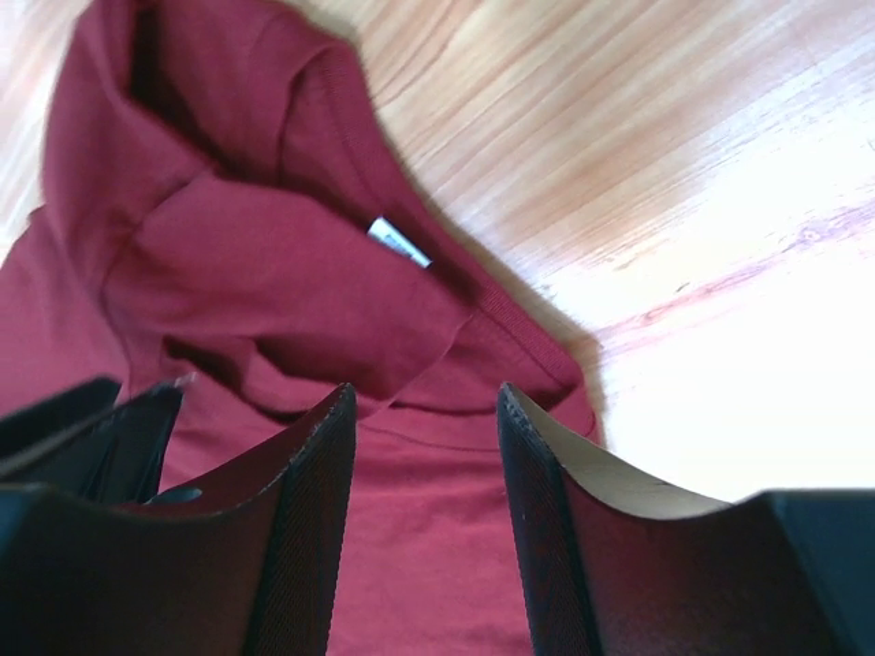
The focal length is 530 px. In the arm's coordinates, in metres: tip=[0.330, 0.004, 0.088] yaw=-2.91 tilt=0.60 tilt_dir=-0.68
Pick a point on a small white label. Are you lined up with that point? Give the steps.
Small white label: at (401, 243)
Spot straight below the gripper: (494, 317)
Error right in the picture ≈ -0.034 m
Error up in the picture ≈ 0.029 m
Picture right, in the arm's axes = (cos(yaw), sin(yaw)) = (cos(-2.91), sin(-2.91)) = (-0.973, -0.230)
Picture up, in the arm's axes = (-sin(yaw), cos(yaw)) = (0.230, -0.973)
Move = error right · picture right + error up · picture up = -0.034 · (-0.973, -0.230) + 0.029 · (0.230, -0.973) = (0.040, -0.020) m
Target = tip + move = (0.330, 0.004) + (0.040, -0.020) = (0.370, -0.016) m
Distance to move = √(0.040² + (-0.020)²) = 0.045 m
Lined up (within 0.02 m)? 0.045 ≥ 0.02, so no
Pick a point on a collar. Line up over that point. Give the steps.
Collar: at (424, 405)
Spot straight below the gripper: (494, 317)
Error right in the picture ≈ -0.031 m
Error up in the picture ≈ -0.048 m
Picture right, in the arm's axes = (cos(yaw), sin(yaw)) = (cos(-2.91), sin(-2.91)) = (-0.973, -0.230)
Picture up, in the arm's axes = (-sin(yaw), cos(yaw)) = (0.230, -0.973)
Move = error right · picture right + error up · picture up = -0.031 · (-0.973, -0.230) + (-0.048) · (0.230, -0.973) = (0.019, 0.054) m
Target = tip + move = (0.330, 0.004) + (0.019, 0.054) = (0.349, 0.058) m
Distance to move = √(0.019² + 0.054²) = 0.057 m
Already lined up (within 0.02 m)? 0.057 ≥ 0.02, so no
